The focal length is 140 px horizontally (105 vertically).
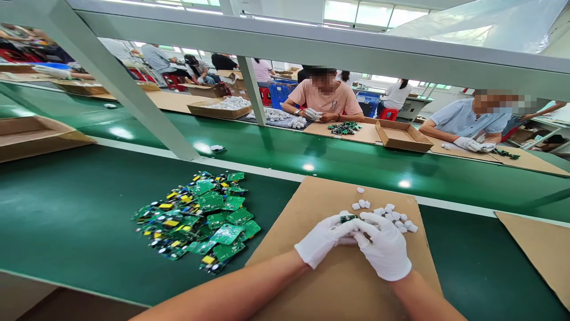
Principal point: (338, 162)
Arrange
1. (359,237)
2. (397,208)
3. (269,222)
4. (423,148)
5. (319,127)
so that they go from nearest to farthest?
(359,237) < (269,222) < (397,208) < (423,148) < (319,127)

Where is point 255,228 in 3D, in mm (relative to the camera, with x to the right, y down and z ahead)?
(-189, 200, 316)

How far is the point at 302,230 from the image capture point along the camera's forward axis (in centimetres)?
34.0

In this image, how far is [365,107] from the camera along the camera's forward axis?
2728 millimetres

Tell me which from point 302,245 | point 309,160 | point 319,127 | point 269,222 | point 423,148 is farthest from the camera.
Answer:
point 309,160

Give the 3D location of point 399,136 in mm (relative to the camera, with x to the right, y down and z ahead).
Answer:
(433, -239, 972)

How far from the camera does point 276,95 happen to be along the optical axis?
3012mm

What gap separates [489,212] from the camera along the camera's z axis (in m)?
0.453

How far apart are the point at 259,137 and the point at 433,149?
3.701 ft

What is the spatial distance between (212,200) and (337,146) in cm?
63.1

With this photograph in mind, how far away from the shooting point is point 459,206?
0.459m

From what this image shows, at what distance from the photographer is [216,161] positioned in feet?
1.665

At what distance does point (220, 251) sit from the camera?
0.887 ft

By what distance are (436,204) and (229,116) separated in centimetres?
117.6

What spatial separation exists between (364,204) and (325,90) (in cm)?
92.7

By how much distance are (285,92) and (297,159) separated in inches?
105.89

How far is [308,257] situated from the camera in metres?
0.221

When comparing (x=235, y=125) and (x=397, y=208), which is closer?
(x=397, y=208)

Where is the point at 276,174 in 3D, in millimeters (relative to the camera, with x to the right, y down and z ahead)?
(-213, 55, 476)

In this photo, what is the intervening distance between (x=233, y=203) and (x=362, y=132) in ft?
2.606

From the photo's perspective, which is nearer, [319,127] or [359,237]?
[359,237]

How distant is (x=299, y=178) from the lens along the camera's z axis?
18.61 inches

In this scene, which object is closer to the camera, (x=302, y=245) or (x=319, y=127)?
(x=302, y=245)
